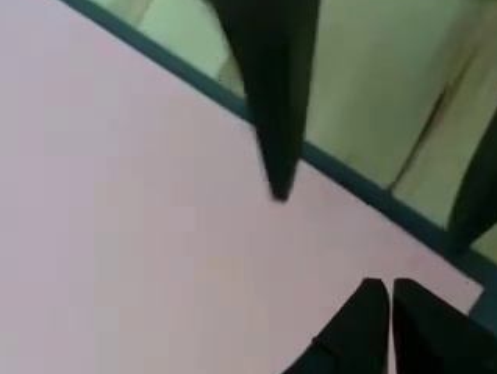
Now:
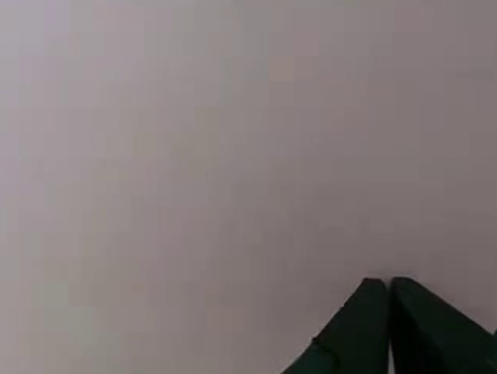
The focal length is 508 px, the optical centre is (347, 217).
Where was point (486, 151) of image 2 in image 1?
hidden
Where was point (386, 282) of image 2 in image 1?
on the gripper
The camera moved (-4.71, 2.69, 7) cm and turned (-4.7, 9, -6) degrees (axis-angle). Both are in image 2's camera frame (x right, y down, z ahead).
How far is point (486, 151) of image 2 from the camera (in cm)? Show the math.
Match in image 1: hidden, so can't triangulate
Depth by eye ≈ 10.0 cm
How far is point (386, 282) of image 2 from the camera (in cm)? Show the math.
Match in image 1: it moves with the camera, so can't triangulate
Depth by eye ≈ 10.4 cm
